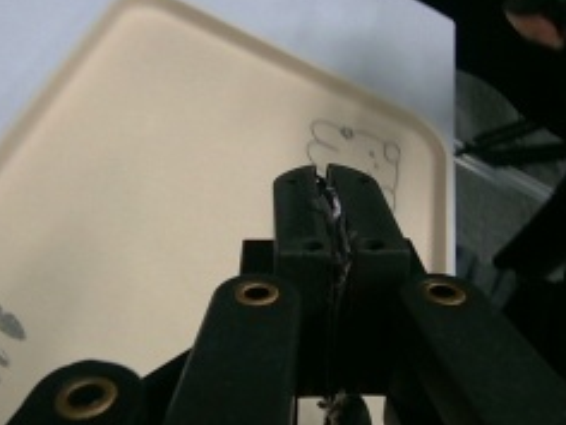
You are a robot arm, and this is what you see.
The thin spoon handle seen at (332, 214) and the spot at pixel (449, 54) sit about 470 millimetres from each other.
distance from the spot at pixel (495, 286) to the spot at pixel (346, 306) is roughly 417 millimetres
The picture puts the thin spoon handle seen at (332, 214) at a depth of 93 millimetres.
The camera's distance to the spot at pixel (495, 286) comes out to 458 millimetres.
